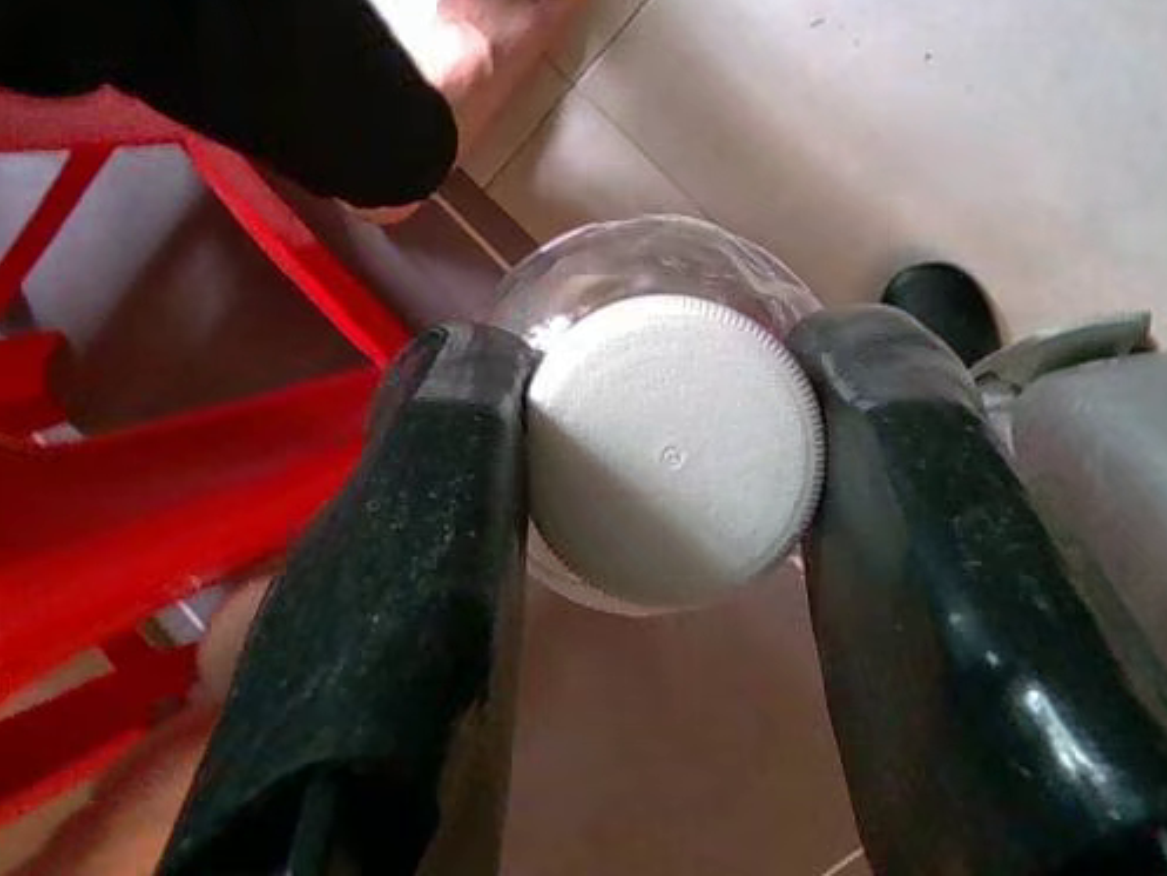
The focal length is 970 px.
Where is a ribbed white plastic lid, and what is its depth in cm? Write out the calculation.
Location: (677, 442)
Edge pixels: (676, 297), (676, 607)
Size in the image = 607 - 297 = 310 px
True size: about 2.8 cm
Depth = focal length * true size / size in the image = 970 * 2.8 / 310 = 8.8 cm
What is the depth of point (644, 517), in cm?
8.6
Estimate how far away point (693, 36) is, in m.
0.648
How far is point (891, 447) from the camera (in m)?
0.071
